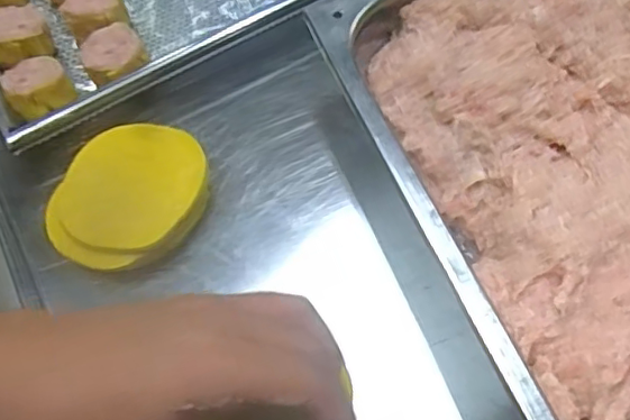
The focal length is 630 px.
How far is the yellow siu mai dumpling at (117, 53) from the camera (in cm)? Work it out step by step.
Opposite edges: (83, 67), (141, 39)
Physical size ≈ 4.2 cm
Apparent size = √((141 − 83)² + (67 − 39)²) = 64 px
Distance = focal length × physical size / apparent size = 630 × 4.2 / 64 = 41.3 cm
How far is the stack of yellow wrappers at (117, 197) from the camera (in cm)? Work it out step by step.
Opposite edges: (50, 196), (209, 196)
Physical size ≈ 9.1 cm
Apparent size = 209 − 50 = 159 px
Distance = focal length × physical size / apparent size = 630 × 9.1 / 159 = 36.1 cm
